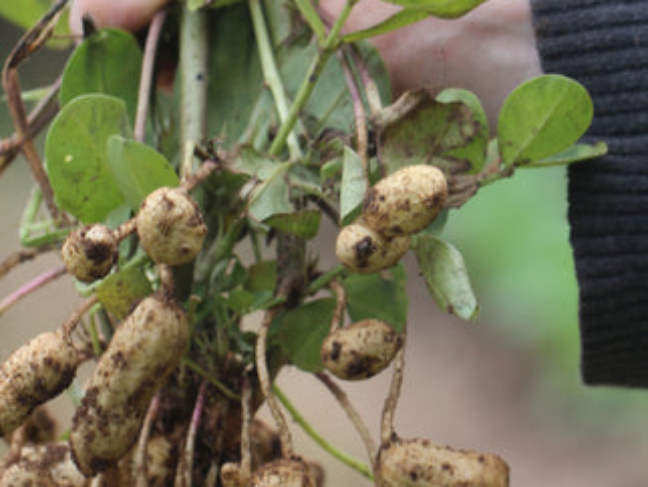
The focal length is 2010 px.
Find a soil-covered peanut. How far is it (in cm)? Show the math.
Location: (127, 381)
Opposite edges: (81, 469), (170, 300)
Size in the image = √((170 − 81)² + (469 − 300)²) = 191 px
Physical size ≈ 4.2 cm
Depth = focal length × physical size ÷ size in the image = 2010 × 4.2 ÷ 191 = 44.2 cm
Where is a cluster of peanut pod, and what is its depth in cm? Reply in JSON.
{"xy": [162, 467], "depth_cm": 50.3}
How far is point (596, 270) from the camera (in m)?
0.529
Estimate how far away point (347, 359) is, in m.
0.448
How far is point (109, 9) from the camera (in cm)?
52.5
